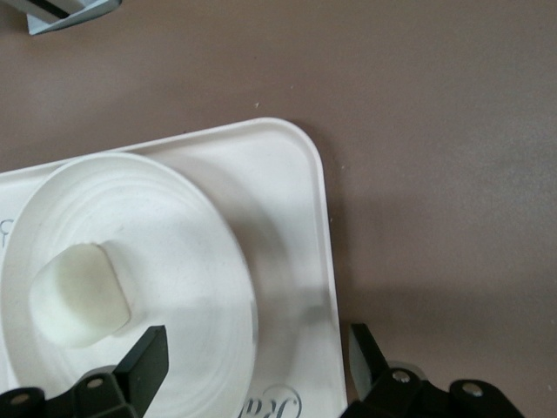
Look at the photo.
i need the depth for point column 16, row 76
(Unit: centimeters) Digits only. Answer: 26.4
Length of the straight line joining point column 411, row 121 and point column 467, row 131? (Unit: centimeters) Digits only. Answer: 2.8
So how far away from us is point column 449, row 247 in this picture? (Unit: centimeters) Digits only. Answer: 17.2
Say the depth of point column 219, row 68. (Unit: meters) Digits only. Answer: 0.211
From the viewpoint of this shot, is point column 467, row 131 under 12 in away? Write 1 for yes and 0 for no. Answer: 1
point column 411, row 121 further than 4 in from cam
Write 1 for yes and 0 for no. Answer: 1
